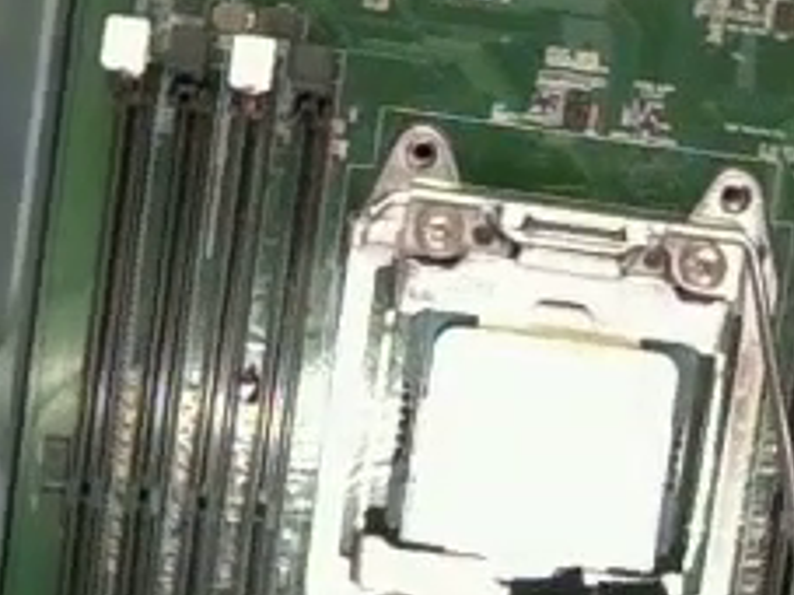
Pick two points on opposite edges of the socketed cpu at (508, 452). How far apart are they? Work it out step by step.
Actual size ≈ 4.6 cm
Endpoints: (411, 440), (671, 472)
Size in pixels = √((671 − 411)² + (472 − 440)²) = 262 px
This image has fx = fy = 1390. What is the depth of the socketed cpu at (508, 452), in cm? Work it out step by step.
Depth = focal length × actual size / size in pixels = 1390 × 4.6 / 262 = 24.4 cm
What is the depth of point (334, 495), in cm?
24.8
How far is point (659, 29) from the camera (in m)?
0.248
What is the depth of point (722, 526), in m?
0.253
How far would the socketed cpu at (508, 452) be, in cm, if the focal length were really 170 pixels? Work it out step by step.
Depth = focal length × actual size / size in pixels = 170 × 4.6 / 262 = 3.0 cm
